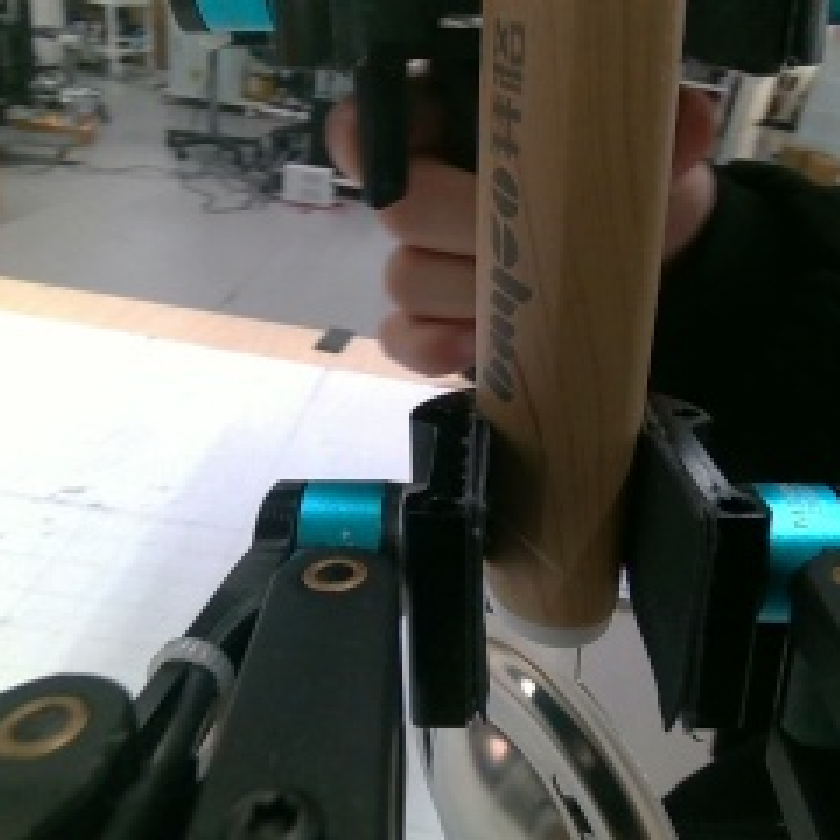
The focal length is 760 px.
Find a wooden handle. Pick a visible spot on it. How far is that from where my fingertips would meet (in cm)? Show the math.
Where the fingertips would meet: pixel (544, 469), depth ≈ 11.4 cm
Wooden handle: pixel (579, 75), depth ≈ 7.0 cm
Forward = object depth - fingertip depth = 7.0 - 11.4 = -4.4 cm
Right of the fingertips ≈ 0.0 cm
Down from the fingertips ≈ -3.9 cm
Distance = √(forward² + right² + down²) = √((-4.4)² + 0.0² + (-3.9)²) = 5.9 cm
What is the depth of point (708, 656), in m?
0.077
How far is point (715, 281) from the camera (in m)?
0.267
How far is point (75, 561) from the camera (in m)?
0.336
